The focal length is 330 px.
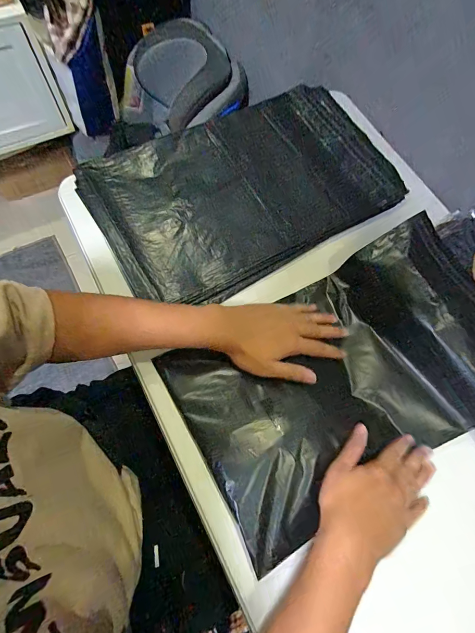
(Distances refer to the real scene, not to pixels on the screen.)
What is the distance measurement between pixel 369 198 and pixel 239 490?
511 mm

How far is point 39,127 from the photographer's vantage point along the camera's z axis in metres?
1.102

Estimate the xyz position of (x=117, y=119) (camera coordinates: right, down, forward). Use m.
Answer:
(-0.438, -0.718, 1.214)

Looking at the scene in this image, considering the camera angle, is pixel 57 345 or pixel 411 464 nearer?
pixel 57 345

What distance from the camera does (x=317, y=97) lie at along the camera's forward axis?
60.9cm

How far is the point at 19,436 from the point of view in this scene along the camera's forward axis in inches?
11.37

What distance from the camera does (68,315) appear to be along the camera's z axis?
38.1cm

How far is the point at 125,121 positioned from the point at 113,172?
0.871 metres

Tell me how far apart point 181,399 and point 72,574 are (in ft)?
0.630

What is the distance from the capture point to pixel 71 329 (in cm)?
38.1

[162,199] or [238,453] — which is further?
[162,199]

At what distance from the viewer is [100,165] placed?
21.39 inches

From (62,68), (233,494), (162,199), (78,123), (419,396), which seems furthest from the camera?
(78,123)

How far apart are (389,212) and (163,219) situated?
0.388 meters

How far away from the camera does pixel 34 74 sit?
99.0cm

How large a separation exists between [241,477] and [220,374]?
126mm

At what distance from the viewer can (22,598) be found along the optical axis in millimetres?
222

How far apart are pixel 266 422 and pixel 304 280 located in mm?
246

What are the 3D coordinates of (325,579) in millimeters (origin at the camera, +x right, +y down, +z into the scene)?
(83, 247, 313)

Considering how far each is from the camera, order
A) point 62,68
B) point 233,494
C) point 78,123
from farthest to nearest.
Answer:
point 78,123 > point 62,68 > point 233,494

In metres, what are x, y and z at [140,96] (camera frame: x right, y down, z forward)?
(-0.336, -0.762, 1.154)

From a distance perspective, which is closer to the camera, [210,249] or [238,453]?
[238,453]

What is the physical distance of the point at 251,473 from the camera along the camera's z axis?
1.284 ft
